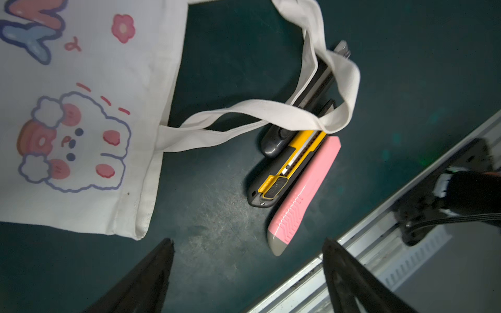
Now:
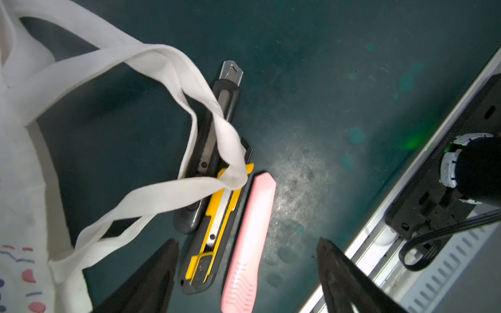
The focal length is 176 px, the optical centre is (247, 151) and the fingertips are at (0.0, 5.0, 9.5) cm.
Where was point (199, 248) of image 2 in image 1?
[278, 170]
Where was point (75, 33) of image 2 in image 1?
out of view
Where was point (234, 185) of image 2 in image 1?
[329, 129]
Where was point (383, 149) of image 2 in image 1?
[407, 156]
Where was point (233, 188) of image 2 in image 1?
[325, 131]
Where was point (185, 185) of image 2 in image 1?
[295, 112]
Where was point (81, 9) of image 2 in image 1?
out of view
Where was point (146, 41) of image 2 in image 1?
out of view
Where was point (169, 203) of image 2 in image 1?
[280, 120]
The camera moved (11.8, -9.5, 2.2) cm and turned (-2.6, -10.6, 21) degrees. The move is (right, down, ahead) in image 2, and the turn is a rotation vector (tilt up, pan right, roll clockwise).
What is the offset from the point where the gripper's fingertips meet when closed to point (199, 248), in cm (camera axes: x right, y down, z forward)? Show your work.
Same point in image 1: (278, 170)
Lens distortion: small
With the camera's turn undone = (278, 170) rotated by (2.6, 10.6, -21) degrees = (316, 144)
Parallax in x = 316 - 199 = 117 px
Pixels from centre = 316 - 247 = 69 px
Depth = (focal length * move right - pixels from centre * move ahead) / parallax = (176 * 11.8 - 69 * 2.2) / 117 = (2076.8 - 151.8) / 117 = 1925 / 117 = 16.5 cm
Right of the camera: about -4.5 cm
Down from the camera: about 8.5 cm
From the fingertips = (right, down, depth) - fingertips = (-4.5, 8.5, 16.5) - (0.0, 5.0, 9.5) = (-4.5, 3.5, 7.0) cm
Would the fingertips close on that exact spot? no
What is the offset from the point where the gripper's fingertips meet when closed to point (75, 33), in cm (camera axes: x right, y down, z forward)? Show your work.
Same point in image 1: out of view, so can't triangulate
Estimated depth: about 15.6 cm
Right of the camera: about -15.4 cm
Down from the camera: about -9.9 cm
From the fingertips = (right, down, depth) - fingertips = (-15.4, -9.9, 15.6) - (0.0, 5.0, 9.5) = (-15.4, -14.9, 6.1) cm
Would the fingertips close on that exact spot? no
